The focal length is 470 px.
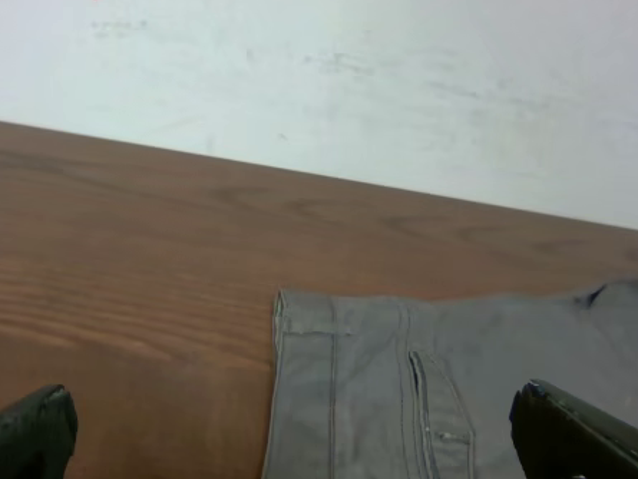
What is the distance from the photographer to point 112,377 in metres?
0.281

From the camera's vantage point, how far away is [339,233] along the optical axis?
0.499 metres

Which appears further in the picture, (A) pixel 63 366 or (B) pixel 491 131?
(B) pixel 491 131

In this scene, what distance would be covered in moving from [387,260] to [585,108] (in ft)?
1.125

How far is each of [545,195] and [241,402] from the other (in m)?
0.538

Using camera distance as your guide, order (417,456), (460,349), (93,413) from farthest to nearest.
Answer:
(460,349) → (417,456) → (93,413)

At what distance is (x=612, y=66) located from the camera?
571 millimetres

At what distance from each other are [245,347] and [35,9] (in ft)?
1.468

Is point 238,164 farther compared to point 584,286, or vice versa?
point 238,164

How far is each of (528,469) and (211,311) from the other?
0.945 feet

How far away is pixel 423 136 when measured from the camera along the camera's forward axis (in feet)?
1.963

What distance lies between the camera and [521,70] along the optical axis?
0.565 m

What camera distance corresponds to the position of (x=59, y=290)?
333 mm

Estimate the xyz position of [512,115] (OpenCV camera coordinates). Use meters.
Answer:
(0.240, -0.154, 0.592)

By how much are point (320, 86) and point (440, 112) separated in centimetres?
15.3

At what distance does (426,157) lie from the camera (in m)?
0.613

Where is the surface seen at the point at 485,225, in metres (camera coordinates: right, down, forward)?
(0.207, -0.017, 0.593)

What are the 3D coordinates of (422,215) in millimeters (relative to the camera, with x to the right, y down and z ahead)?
(125, -29, 578)

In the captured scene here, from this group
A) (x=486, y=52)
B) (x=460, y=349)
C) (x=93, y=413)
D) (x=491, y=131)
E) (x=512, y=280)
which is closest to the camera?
(x=93, y=413)

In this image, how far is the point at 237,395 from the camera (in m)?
0.293

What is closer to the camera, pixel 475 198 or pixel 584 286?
pixel 584 286

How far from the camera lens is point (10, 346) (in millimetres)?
282

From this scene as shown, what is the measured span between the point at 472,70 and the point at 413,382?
392mm
